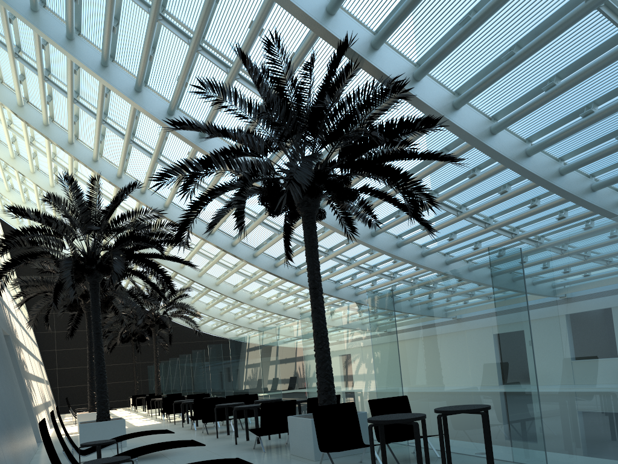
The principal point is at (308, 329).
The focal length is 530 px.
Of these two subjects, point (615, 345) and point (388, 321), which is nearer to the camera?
point (615, 345)

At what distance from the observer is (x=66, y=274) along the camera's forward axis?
449 inches

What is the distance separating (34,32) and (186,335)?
25976 millimetres

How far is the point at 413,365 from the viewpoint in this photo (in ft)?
28.0

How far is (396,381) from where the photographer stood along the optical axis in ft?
28.9

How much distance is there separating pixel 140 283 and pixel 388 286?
52.2 ft

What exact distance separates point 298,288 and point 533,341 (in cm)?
1781

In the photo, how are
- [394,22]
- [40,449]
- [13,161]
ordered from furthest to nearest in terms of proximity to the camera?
1. [13,161]
2. [40,449]
3. [394,22]

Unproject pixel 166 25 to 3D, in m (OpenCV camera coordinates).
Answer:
(-3.02, -6.43, 11.14)

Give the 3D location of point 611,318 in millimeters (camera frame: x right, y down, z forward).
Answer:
(3094, -116, 5389)

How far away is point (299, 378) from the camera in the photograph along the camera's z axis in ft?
42.2

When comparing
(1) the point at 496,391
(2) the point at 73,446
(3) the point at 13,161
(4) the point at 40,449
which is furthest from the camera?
(3) the point at 13,161

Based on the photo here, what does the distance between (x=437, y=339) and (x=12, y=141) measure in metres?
21.7

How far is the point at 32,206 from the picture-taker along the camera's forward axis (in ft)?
95.2

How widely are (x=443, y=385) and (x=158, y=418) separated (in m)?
15.8

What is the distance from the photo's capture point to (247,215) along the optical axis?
17947 millimetres

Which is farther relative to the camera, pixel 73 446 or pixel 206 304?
pixel 206 304

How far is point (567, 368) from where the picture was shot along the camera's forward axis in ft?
19.3

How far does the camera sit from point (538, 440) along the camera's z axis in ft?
20.3

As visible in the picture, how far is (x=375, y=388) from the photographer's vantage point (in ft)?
31.6

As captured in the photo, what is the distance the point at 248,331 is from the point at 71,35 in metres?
24.7

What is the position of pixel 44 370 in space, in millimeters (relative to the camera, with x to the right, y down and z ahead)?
(-16263, 2494, 32336)

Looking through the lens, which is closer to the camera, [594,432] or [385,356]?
[594,432]
